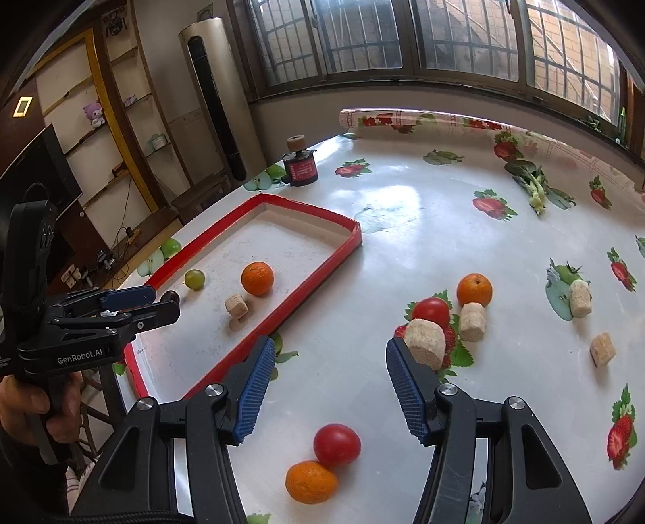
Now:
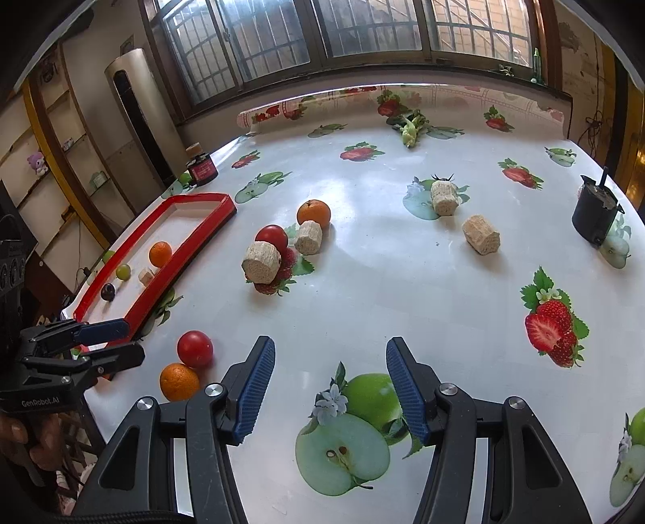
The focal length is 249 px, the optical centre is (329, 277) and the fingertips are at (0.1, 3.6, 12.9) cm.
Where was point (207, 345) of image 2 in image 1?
[356, 446]
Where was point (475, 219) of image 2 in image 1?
[605, 337]
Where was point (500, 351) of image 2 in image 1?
[591, 458]
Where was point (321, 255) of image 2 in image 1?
[479, 344]
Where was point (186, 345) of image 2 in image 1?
[329, 445]
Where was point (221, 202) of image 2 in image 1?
[351, 233]
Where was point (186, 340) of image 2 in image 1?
[328, 439]
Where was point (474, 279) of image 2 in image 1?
[589, 392]
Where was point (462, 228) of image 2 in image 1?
[592, 340]
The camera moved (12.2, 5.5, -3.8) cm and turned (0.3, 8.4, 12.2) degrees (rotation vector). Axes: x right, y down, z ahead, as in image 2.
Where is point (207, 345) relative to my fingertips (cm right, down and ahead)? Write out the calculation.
Same point in image 1: (356, 446)
Lens distortion: too large to triangulate
Estimated depth ~ 18.0 cm
Right of the camera ~ -9.9 cm
Down from the camera ~ 5.5 cm
Offset = (right, down, depth) - fingertips = (-9.9, 5.5, 18.0) - (0.1, 3.6, 12.9) = (-10.0, 1.9, 5.1) cm
Between the fingers? no
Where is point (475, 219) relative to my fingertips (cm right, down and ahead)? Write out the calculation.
Same point in image 1: (605, 337)
Lens distortion: too large to triangulate
Estimated depth ~ 19.4 cm
Right of the camera ~ 13.4 cm
Down from the camera ~ -5.3 cm
Offset = (right, down, depth) - fingertips = (13.4, -5.3, 19.4) - (0.1, 3.6, 12.9) = (13.3, -8.9, 6.5) cm
Between the fingers? no
